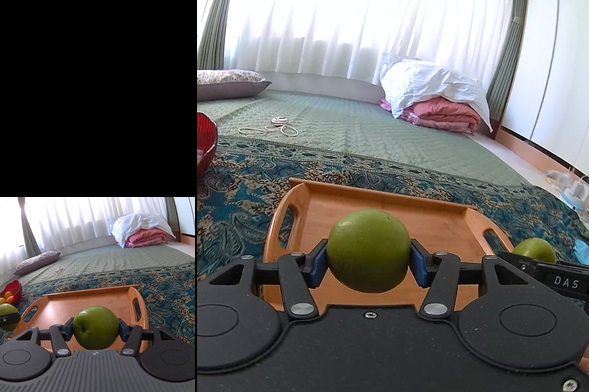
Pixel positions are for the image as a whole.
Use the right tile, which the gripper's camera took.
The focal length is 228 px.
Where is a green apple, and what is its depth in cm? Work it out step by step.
Position in the image: (369, 250)
Endpoints: (327, 245), (409, 256)
Apparent span = sqrt((409 - 327)**2 + (256 - 245)**2) = 83 px
Physical span ~ 4.6 cm
Depth = focal length * physical span / apparent span = 228 * 4.6 / 83 = 12.6 cm
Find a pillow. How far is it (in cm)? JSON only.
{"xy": [213, 84], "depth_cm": 88.6}
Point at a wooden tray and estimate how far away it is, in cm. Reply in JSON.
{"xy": [432, 221], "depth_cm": 39.6}
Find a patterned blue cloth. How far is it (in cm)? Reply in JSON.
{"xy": [204, 215], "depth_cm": 27.2}
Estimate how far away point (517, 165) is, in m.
1.061
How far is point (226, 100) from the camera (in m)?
0.980
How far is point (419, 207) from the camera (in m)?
0.428
